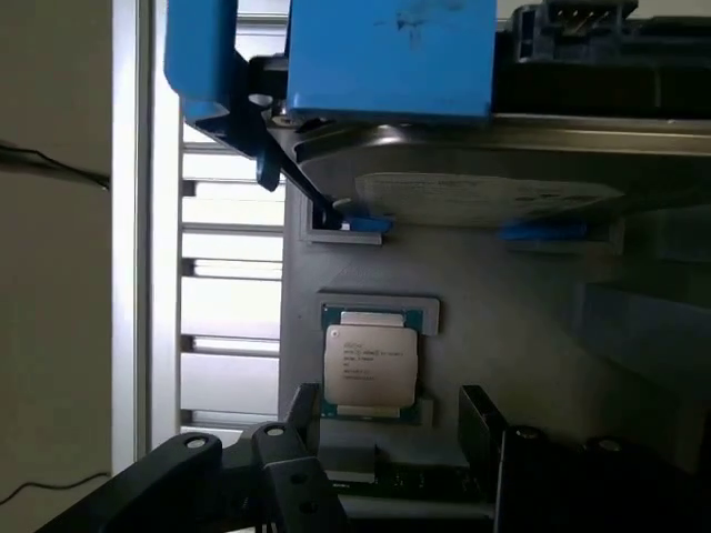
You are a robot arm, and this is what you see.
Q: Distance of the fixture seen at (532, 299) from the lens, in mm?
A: around 204mm
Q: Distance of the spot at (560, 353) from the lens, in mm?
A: around 205mm
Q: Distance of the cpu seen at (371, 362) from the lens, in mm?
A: around 195mm
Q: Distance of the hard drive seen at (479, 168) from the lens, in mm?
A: around 77mm
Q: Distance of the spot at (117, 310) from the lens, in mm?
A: around 218mm
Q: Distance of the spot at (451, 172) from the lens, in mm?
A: around 82mm
